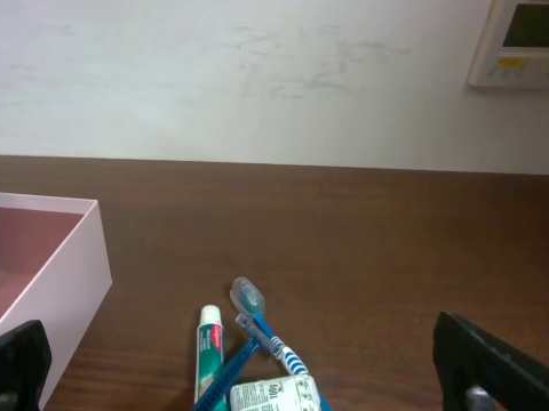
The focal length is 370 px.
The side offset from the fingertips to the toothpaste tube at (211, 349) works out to 1.2 cm to the left.
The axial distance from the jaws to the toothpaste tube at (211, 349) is 12.8 cm.
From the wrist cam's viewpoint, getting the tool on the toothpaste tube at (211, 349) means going down.
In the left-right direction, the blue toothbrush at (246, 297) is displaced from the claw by 1.6 cm to the right.
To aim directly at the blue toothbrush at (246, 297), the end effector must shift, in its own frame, down.
